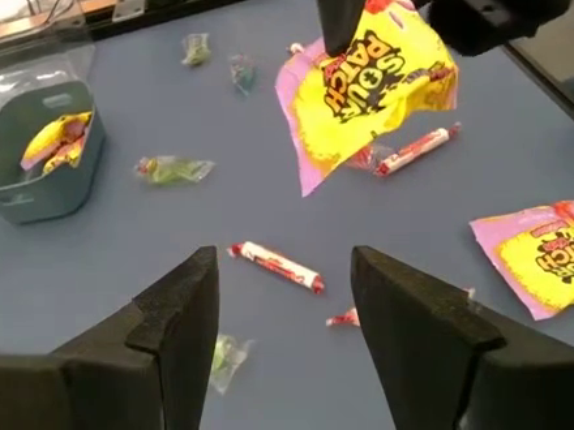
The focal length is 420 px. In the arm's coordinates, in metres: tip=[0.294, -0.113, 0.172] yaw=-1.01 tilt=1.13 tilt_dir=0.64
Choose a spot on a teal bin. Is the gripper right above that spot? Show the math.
Teal bin: at (47, 202)
Where the gripper would land: below the picture
Gap right in the picture ~ -0.221 m
Gap up in the picture ~ 0.203 m
Picture right, in the arm's axes = (cos(yaw), sin(yaw)) = (cos(-1.01), sin(-1.01)) = (0.532, -0.847)
Picture up, in the arm's axes = (-sin(yaw), cos(yaw)) = (0.847, 0.532)
Move = gap right * picture right + gap up * picture up = -0.221 * (0.532, -0.847) + 0.203 * (0.847, 0.532) = (0.054, 0.295) m
New position = tip + move = (0.294, -0.113) + (0.054, 0.295) = (0.348, 0.182) m
Length of the move = sqrt(0.054**2 + 0.295**2) = 0.300 m
Lined up (within 0.02 m)? 0.300 >= 0.02, so no
